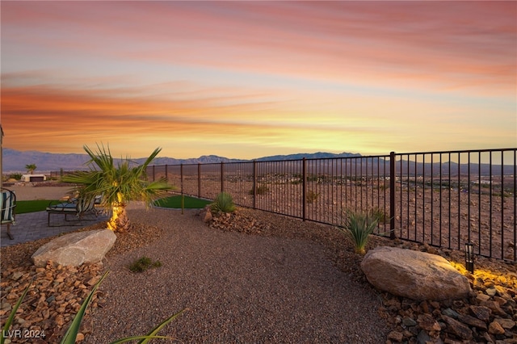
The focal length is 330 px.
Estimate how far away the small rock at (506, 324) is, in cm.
343.4
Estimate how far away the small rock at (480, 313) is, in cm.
357.8
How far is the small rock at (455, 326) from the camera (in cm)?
341.8
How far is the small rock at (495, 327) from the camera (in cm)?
336.1
